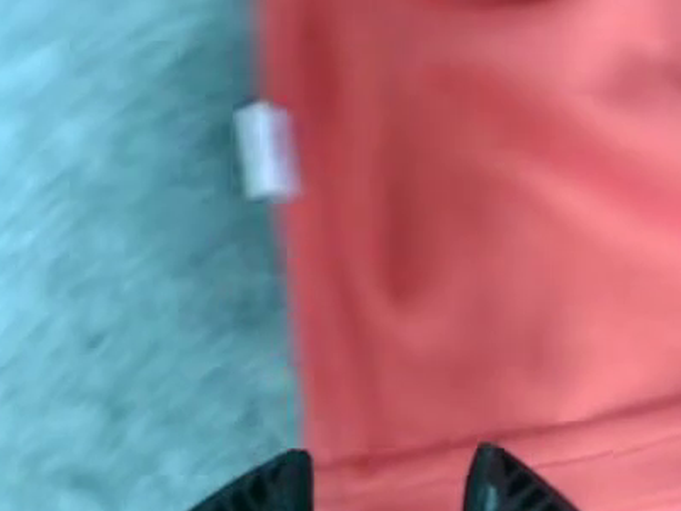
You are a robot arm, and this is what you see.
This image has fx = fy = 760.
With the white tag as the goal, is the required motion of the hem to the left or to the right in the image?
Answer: Left.
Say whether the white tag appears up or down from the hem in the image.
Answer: Up.
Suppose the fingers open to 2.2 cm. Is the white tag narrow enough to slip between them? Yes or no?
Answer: Yes.
